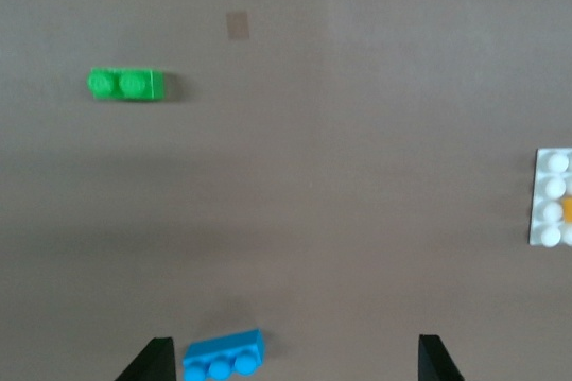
How far should you strafe to line up with the green brick at x=127, y=85?
A) right: 19.1 centimetres B) left: 19.1 centimetres
B)
How far should you strafe to line up with the blue three-stud brick at x=223, y=357?
A) left: 11.6 centimetres B) right: 11.6 centimetres
A)
If we only count the gripper's forward direction, how far is the blue three-stud brick at x=223, y=357 from the fingertips?
A) 57.3 centimetres B) 33.0 centimetres
B)
Along the approach axis, how far is the green brick at x=127, y=85 ahead of the jaws?
A) 13.0 centimetres B) 26.6 centimetres C) 54.4 centimetres
B)
Gripper-frame vertical error to the green brick at x=127, y=85?
A) down: 14.4 centimetres B) up: 14.4 centimetres
B)
